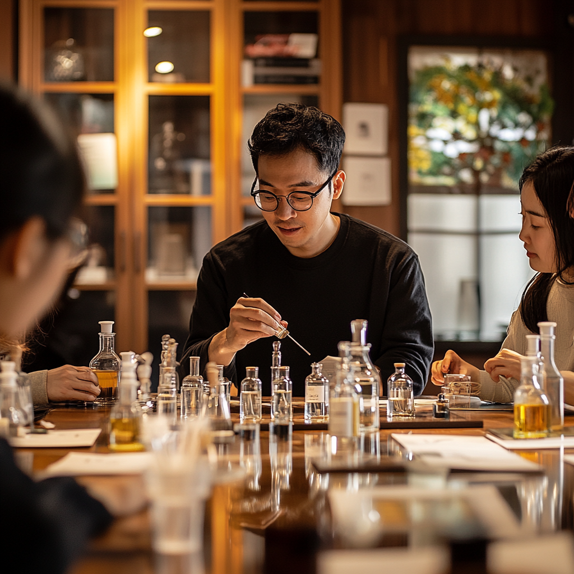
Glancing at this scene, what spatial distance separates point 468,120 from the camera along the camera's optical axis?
3.92 meters

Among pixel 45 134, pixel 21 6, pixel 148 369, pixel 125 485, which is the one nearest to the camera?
pixel 45 134

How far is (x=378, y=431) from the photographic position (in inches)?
59.1

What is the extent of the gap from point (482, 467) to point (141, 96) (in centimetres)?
303

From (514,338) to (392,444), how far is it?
1.04 m

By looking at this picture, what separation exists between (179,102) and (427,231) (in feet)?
4.95

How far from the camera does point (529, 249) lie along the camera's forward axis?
85.3 inches

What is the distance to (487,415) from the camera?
1.75 m

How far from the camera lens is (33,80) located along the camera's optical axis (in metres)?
3.66

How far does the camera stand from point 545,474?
1.13 meters

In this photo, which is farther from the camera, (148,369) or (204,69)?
(204,69)

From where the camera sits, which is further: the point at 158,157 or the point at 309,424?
the point at 158,157

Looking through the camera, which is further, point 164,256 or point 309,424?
point 164,256

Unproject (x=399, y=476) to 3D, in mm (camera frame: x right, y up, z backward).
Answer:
(177, -297, -1112)

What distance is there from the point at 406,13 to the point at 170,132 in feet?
4.79

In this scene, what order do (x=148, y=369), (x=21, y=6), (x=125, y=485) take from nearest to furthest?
1. (x=125, y=485)
2. (x=148, y=369)
3. (x=21, y=6)

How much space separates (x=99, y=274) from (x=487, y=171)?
2184 mm

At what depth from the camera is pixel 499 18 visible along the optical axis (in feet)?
13.0

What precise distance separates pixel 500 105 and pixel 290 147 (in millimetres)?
2200

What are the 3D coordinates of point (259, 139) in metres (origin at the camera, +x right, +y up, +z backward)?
(-0.08, 0.45, -2.18)

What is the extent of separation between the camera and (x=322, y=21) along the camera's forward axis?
369 cm

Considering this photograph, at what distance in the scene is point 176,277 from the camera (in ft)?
12.3

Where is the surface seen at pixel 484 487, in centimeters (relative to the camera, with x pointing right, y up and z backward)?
(29, -29, -103)
